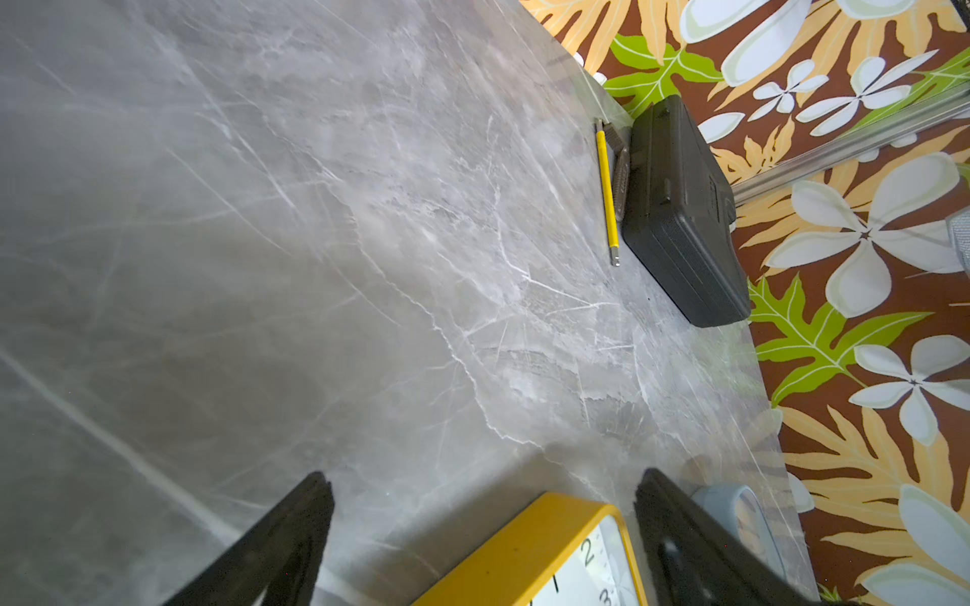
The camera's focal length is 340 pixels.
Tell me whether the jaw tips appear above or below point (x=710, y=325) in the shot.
In the shot, the jaw tips are below point (x=710, y=325).

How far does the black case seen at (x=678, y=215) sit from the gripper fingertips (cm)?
33.1 cm from the fingertips.

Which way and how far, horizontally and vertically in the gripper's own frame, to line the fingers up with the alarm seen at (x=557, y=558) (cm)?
It's 3.3 cm to the right and 7.7 cm down in the gripper's frame.

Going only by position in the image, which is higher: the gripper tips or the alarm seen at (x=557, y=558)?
In the image, the gripper tips appear higher than the alarm seen at (x=557, y=558).

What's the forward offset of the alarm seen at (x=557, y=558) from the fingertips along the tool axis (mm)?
24 mm in the pointing direction.

